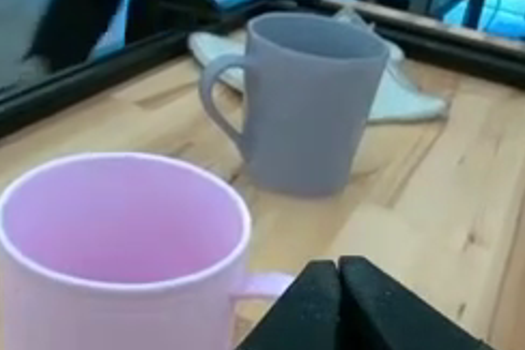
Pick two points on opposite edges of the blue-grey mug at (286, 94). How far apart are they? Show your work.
Actual size ~ 12.0 cm
Edge pixels: (256, 182), (315, 14)
Size in pixels = sqrt((315 - 256)**2 + (182 - 14)**2) = 178 px
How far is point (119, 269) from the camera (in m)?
0.28
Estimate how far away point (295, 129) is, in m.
0.42
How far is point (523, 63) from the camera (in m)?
0.73
